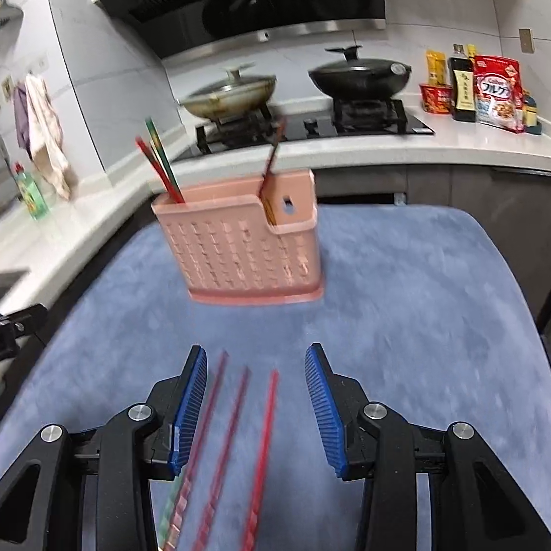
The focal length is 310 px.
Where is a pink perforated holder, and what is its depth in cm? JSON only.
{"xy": [232, 256], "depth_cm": 35.7}
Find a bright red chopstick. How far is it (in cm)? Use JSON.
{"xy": [254, 513], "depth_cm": 20.0}
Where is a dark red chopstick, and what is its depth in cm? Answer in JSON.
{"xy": [180, 507], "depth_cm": 21.0}
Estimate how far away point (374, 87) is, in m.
0.659
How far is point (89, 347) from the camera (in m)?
0.393
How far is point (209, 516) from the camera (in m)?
0.201
